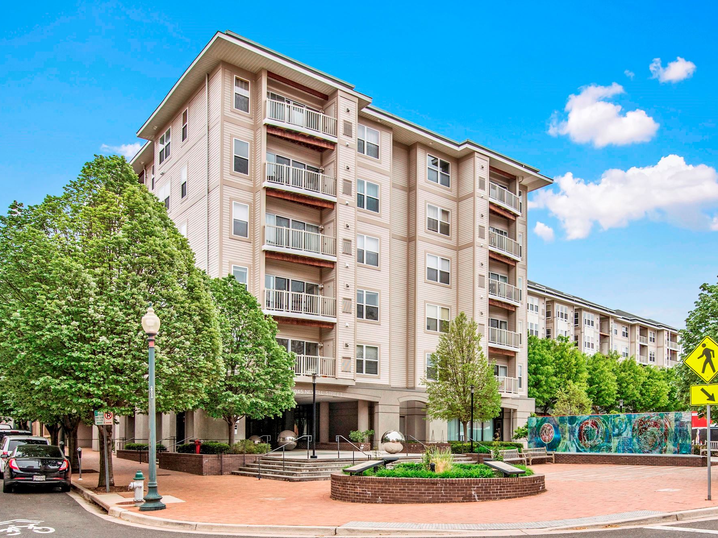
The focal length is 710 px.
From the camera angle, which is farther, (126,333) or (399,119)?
(399,119)

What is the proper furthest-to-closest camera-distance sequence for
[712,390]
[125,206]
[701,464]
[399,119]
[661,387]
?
[661,387] > [399,119] > [701,464] > [125,206] > [712,390]

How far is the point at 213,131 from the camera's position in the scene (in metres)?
33.6

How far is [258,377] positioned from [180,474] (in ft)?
15.7

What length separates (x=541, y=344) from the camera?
6454 centimetres

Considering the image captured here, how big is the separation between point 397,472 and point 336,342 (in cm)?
1680

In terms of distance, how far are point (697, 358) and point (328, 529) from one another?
10214 mm

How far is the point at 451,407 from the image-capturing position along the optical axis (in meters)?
34.8

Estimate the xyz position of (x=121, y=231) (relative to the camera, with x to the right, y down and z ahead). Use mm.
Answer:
(-7083, -1106, 21164)

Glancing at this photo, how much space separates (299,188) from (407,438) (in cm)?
1558

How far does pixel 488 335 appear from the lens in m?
41.2

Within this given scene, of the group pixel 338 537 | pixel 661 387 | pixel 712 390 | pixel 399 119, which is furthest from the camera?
pixel 661 387

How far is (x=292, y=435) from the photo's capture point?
33.7 m

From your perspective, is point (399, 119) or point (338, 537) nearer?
point (338, 537)

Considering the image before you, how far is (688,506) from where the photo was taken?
615 inches

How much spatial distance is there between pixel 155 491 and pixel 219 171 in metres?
18.5

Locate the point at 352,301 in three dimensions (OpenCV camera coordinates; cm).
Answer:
(-33, 163, 3544)

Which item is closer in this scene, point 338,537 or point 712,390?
point 338,537

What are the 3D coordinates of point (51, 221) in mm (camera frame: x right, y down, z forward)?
(-10481, -1611, 24247)

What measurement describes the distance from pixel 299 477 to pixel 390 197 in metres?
18.7

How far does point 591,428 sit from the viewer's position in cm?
3614

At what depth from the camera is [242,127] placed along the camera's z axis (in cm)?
3382

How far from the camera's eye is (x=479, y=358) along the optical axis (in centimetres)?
3559
